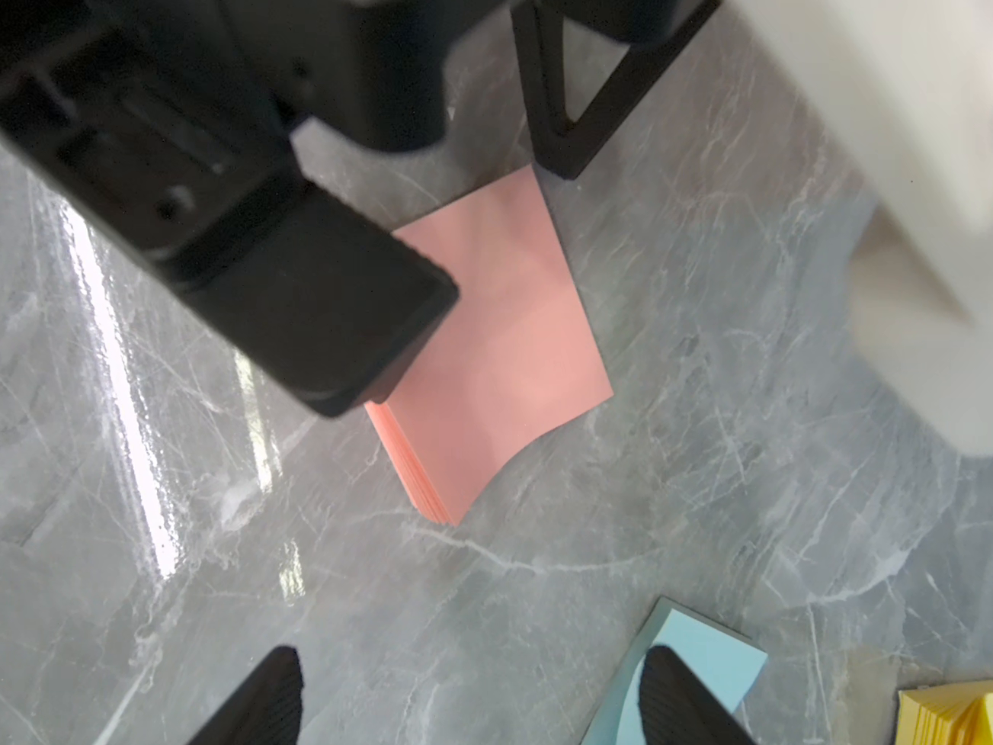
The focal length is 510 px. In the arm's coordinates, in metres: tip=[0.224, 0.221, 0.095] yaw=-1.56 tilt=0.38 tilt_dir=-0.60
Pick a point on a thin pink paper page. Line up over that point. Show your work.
Thin pink paper page: at (505, 374)
Spot straight below the gripper: (427, 521)
Offset right in the image: about 0.026 m
Offset up in the image: about 0.042 m
Image right, in the arm's axes = (cos(yaw), sin(yaw)) = (cos(-1.56), sin(-1.56)) = (0.011, -1.000)
Image up, in the arm's axes = (-sin(yaw), cos(yaw)) = (1.000, 0.011)
Move = offset right * image right + offset up * image up = 0.026 * (0.011, -1.000) + 0.042 * (1.000, 0.011) = (0.042, -0.026) m
Target = tip + move = (0.224, 0.221) + (0.042, -0.026) = (0.266, 0.195) m
Distance to move = sqrt(0.042^2 + (-0.026)^2) = 0.049 m
Lined up before moving (within 0.02 m)? 0.049 >= 0.02, so no
